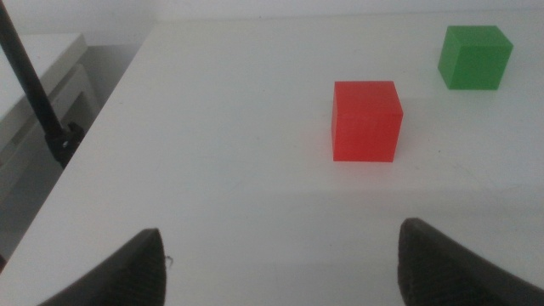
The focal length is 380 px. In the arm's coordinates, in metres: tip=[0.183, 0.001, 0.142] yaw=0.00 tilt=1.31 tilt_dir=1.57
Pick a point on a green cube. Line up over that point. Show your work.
Green cube: pixel (475, 56)
Where the gripper would land: below the image
Offset right in the image ~ 0.195 m
Offset up in the image ~ 0.277 m
Image right, in the arm's axes = (cos(yaw), sin(yaw)) = (cos(0.00), sin(0.00)) = (1.000, 0.000)
Image up, in the arm's axes = (-sin(yaw), cos(yaw)) = (0.000, 1.000)
Move = offset right * image right + offset up * image up = 0.195 * (1.000, 0.000) + 0.277 * (0.000, 1.000) = (0.195, 0.277) m
Target = tip + move = (0.183, 0.001) + (0.195, 0.277) = (0.378, 0.278) m
Distance to move = sqrt(0.195**2 + 0.277**2) = 0.339 m
Lined up before moving (within 0.02 m)? 0.339 >= 0.02, so no
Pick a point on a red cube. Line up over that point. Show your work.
Red cube: pixel (365, 121)
Where the gripper would land: below the image
Offset right in the image ~ 0.066 m
Offset up in the image ~ 0.170 m
Image right, in the arm's axes = (cos(yaw), sin(yaw)) = (cos(0.00), sin(0.00)) = (1.000, 0.000)
Image up, in the arm's axes = (-sin(yaw), cos(yaw)) = (0.000, 1.000)
Move = offset right * image right + offset up * image up = 0.066 * (1.000, 0.000) + 0.170 * (0.000, 1.000) = (0.066, 0.170) m
Target = tip + move = (0.183, 0.001) + (0.066, 0.170) = (0.249, 0.171) m
Distance to move = sqrt(0.066**2 + 0.170**2) = 0.182 m
Lined up before moving (within 0.02 m)? 0.182 >= 0.02, so no
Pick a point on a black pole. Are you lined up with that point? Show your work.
Black pole: pixel (34, 94)
Where the gripper would land: below the image
Offset right in the image ~ -0.268 m
Offset up in the image ~ 0.310 m
Image right, in the arm's axes = (cos(yaw), sin(yaw)) = (cos(0.00), sin(0.00)) = (1.000, 0.000)
Image up, in the arm's axes = (-sin(yaw), cos(yaw)) = (0.000, 1.000)
Move = offset right * image right + offset up * image up = -0.268 * (1.000, 0.000) + 0.310 * (0.000, 1.000) = (-0.268, 0.310) m
Target = tip + move = (0.183, 0.001) + (-0.268, 0.310) = (-0.085, 0.311) m
Distance to move = sqrt((-0.268)**2 + 0.310**2) = 0.410 m
Lined up (within 0.02 m)? 0.410 >= 0.02, so no
